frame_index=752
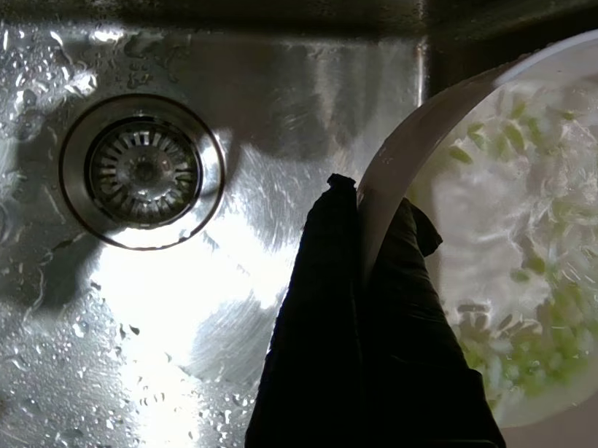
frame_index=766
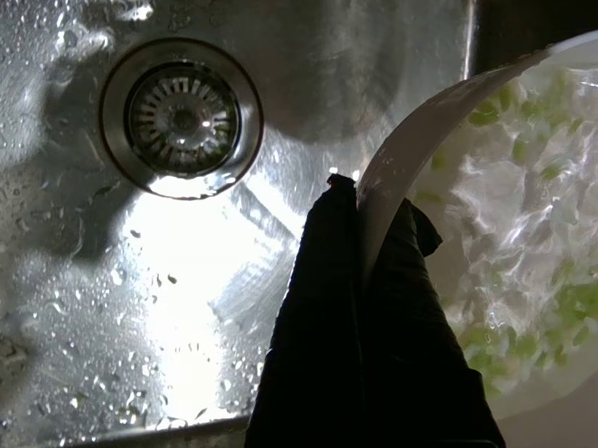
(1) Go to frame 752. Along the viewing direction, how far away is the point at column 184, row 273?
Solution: 383 millimetres.
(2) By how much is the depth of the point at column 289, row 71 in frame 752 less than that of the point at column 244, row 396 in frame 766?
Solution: 57 millimetres.
